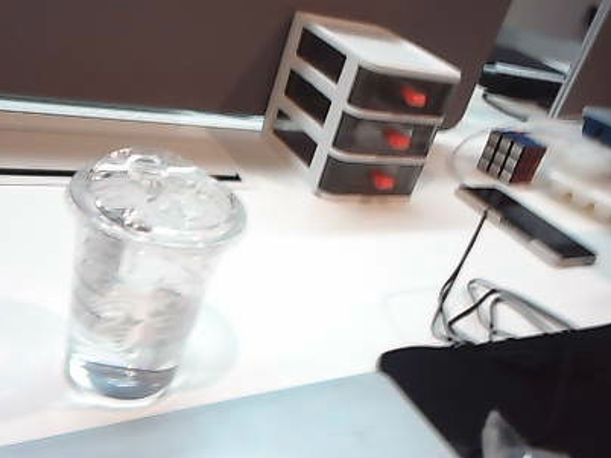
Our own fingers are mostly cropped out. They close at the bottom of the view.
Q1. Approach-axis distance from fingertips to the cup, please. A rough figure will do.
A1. 21 centimetres.

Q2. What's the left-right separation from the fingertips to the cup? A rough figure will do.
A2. 6 centimetres left.

